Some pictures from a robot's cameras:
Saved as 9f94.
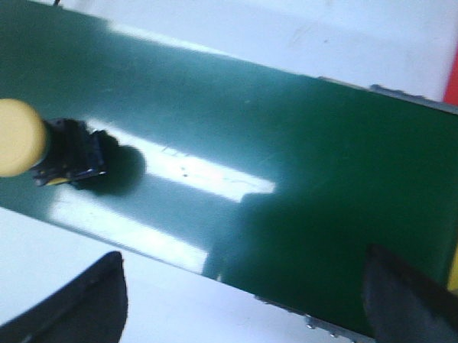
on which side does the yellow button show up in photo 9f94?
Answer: left
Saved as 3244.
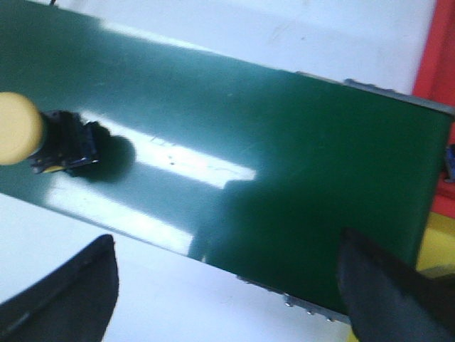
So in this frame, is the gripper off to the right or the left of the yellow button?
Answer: right
